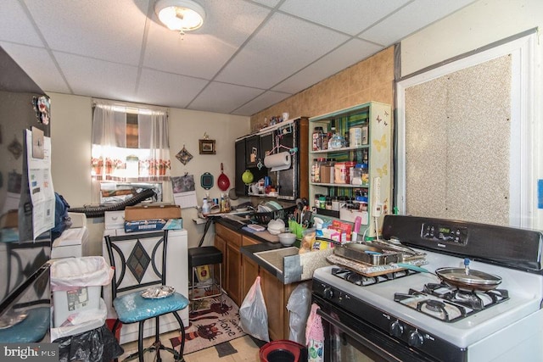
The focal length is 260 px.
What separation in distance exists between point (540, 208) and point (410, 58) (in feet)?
3.80

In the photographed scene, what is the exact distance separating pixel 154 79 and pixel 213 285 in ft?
7.84

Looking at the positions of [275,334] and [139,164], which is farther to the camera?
[139,164]

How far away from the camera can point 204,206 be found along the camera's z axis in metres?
3.64

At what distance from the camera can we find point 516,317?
3.19 ft

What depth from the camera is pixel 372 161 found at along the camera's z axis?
1835 millimetres

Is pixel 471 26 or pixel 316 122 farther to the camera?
pixel 316 122

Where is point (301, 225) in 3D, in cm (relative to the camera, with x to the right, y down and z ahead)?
(26, 39, 231)

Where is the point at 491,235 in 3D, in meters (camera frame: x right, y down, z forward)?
(1.02, 0.25, 1.22)

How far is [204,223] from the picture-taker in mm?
3736

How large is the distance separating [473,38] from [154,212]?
2677 millimetres

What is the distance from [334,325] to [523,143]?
1264 millimetres

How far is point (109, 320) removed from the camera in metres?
2.11

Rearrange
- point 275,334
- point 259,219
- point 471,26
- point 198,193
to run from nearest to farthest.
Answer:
point 471,26 → point 275,334 → point 259,219 → point 198,193

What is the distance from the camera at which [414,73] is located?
177 centimetres

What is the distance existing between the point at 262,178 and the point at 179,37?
2002 millimetres

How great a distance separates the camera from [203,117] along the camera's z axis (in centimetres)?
385

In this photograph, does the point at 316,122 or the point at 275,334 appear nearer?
the point at 275,334

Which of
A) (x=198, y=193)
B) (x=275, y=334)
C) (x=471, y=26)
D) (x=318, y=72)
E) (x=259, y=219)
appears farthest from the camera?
(x=198, y=193)

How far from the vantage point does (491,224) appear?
1.35 metres

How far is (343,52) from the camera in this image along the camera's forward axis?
79.3 inches

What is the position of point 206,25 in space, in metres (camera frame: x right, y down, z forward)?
(-0.41, -0.98, 1.67)

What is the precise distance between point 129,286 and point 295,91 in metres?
2.49
